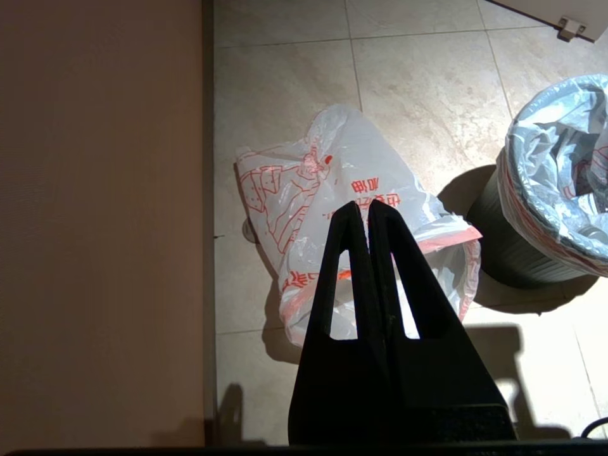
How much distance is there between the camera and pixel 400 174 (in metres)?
0.656

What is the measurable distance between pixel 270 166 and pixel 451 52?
0.515 meters

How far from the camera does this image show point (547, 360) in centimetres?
63.4

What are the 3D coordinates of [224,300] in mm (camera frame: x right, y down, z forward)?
(-129, 118, 675)

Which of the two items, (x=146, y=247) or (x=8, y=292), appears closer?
(x=8, y=292)

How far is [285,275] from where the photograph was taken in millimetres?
484

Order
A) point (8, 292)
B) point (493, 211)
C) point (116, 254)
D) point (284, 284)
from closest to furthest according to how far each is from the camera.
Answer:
1. point (8, 292)
2. point (116, 254)
3. point (284, 284)
4. point (493, 211)

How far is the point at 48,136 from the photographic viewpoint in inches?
9.48

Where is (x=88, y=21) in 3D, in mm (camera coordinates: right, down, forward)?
(-157, -152, 311)

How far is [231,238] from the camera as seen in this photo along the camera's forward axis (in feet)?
2.351

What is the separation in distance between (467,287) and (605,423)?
0.302 metres

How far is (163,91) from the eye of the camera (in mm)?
504

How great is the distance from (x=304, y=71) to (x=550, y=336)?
0.685m

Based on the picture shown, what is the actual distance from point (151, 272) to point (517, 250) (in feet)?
1.581

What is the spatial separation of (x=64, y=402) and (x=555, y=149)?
56.4 centimetres

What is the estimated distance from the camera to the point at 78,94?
28.2 cm

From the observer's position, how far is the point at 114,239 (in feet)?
1.045

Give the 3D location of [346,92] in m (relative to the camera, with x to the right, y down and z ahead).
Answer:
(0.087, -0.279, 0.850)

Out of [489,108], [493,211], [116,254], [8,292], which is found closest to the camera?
[8,292]

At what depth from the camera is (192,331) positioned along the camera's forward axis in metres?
0.542

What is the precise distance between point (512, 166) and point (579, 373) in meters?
0.401

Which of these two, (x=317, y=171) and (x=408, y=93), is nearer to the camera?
(x=317, y=171)

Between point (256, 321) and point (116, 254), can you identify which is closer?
point (116, 254)
